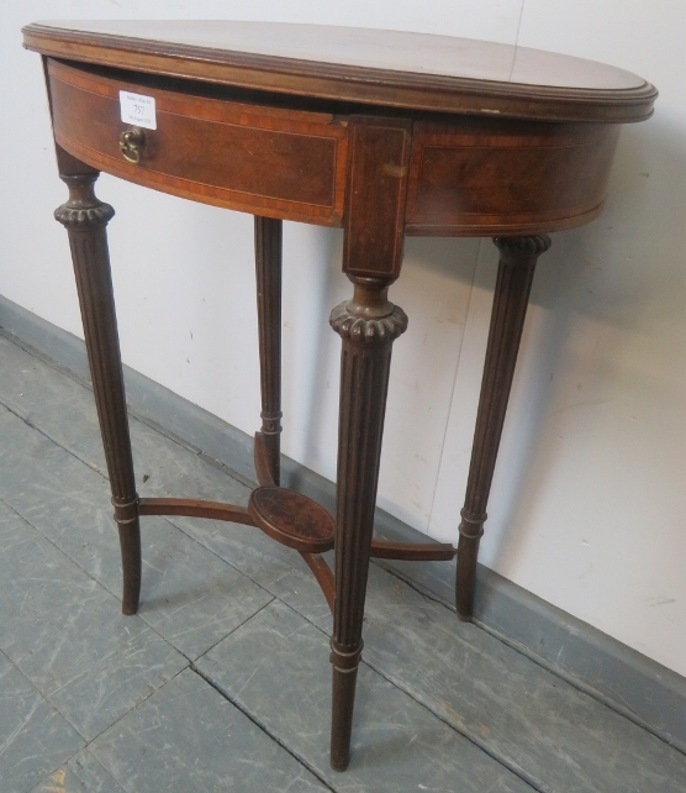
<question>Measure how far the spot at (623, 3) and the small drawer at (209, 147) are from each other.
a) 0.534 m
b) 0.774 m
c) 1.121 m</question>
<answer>a</answer>
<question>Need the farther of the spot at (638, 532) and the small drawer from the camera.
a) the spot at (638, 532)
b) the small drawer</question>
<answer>a</answer>
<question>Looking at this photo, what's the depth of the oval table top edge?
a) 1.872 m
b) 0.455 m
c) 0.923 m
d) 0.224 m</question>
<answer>c</answer>
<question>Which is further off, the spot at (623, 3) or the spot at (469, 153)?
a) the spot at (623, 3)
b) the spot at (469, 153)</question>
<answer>a</answer>
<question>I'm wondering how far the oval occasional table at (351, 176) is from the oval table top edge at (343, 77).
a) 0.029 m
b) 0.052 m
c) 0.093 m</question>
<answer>c</answer>
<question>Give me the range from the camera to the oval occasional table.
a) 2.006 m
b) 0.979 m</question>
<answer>b</answer>
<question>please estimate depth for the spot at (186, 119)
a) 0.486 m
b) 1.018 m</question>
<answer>b</answer>
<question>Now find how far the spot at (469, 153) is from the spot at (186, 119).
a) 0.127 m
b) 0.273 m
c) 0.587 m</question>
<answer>b</answer>
